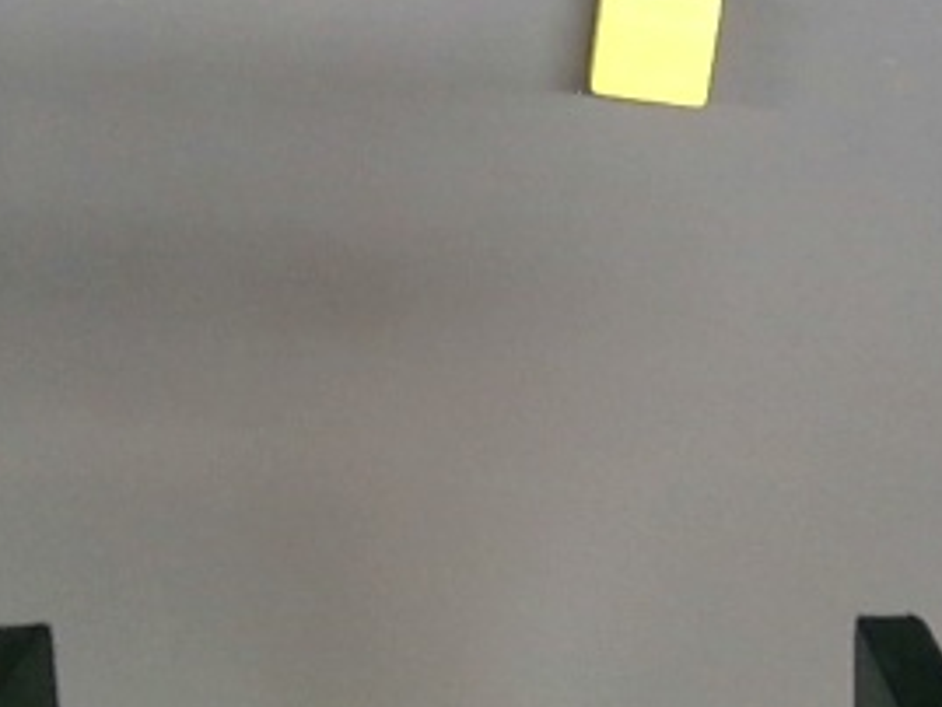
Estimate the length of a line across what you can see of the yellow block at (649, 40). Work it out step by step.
Real size ≈ 5.0 cm
Edge pixels: (597, 34), (716, 48)
Apparent size = √((716 - 597)² + (48 - 34)²) = 120 px
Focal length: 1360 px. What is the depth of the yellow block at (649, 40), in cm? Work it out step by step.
Distance = focal length × real size / apparent size = 1360 × 5.0 / 120 = 56.7 cm
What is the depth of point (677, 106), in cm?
62.4
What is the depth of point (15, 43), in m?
0.62
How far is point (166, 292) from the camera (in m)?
0.65
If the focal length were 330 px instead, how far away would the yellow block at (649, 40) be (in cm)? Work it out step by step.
Distance = focal length × real size / apparent size = 330 × 5.0 / 120 = 13.8 cm
